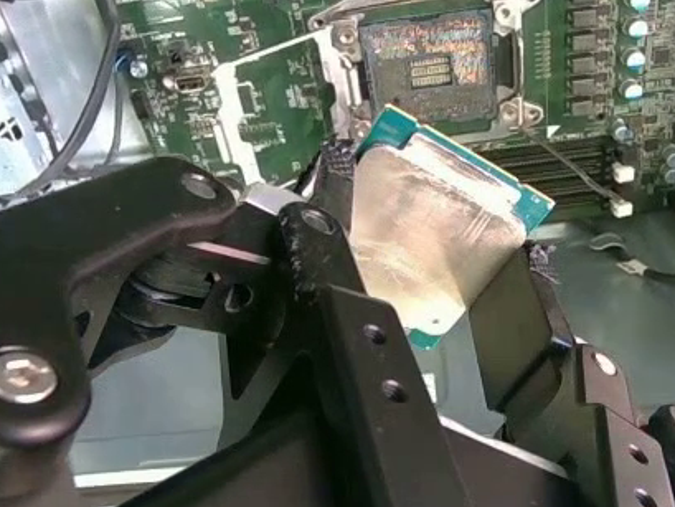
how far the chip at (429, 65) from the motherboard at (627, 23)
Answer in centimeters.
That's roughly 8.8 cm.
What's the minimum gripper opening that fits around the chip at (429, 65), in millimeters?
Around 57 mm across.
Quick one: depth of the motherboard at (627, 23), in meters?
Looks like 0.284 m.
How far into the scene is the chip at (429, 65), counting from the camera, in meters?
About 0.298 m from the camera.
